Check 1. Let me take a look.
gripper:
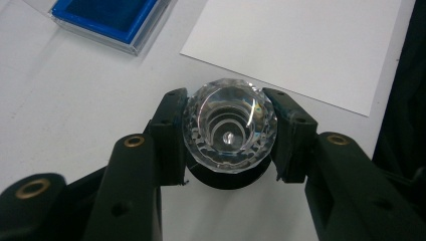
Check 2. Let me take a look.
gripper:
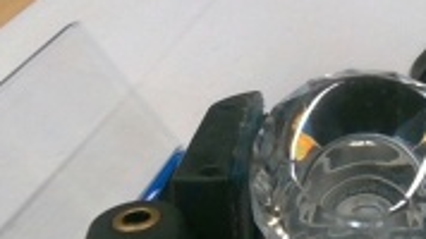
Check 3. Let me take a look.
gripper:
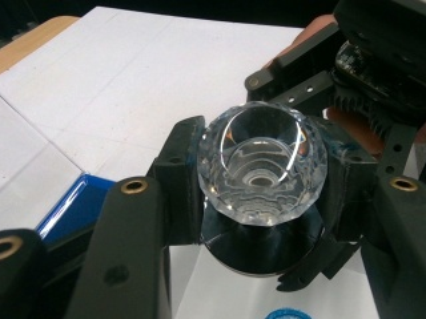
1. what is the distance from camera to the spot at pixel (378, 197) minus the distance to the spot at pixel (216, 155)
about -23 millimeters
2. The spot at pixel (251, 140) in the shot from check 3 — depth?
about 98 millimeters
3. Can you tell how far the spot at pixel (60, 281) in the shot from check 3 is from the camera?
about 68 millimeters
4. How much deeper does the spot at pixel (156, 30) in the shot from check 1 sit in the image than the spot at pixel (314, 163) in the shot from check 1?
about 107 millimeters
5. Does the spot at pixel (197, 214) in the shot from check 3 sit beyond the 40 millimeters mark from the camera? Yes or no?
yes
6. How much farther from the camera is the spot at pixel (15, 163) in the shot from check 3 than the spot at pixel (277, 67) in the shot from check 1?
123 millimeters
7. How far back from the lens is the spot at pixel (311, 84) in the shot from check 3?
about 141 millimeters
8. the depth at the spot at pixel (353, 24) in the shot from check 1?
about 167 millimeters
